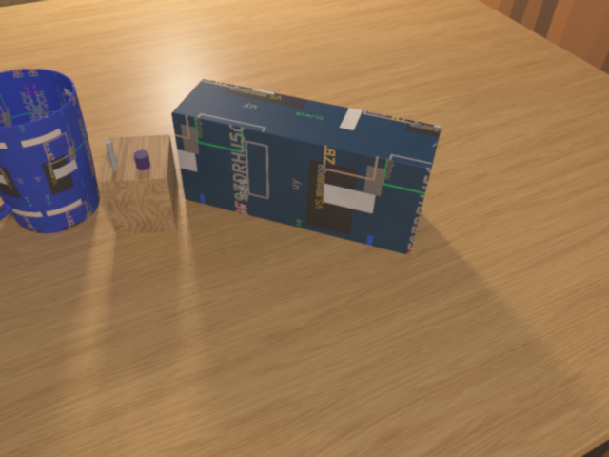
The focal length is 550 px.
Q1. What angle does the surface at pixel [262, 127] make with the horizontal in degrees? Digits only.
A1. 2

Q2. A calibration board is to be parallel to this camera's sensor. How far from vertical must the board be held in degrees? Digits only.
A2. 45

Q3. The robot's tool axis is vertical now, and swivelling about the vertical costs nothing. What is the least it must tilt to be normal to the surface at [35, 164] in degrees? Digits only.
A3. 88

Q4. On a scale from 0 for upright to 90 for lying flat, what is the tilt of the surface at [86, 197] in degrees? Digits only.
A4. 5

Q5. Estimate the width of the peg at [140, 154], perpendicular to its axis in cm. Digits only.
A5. 1.3

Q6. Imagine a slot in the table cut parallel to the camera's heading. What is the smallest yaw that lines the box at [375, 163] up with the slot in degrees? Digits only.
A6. 74

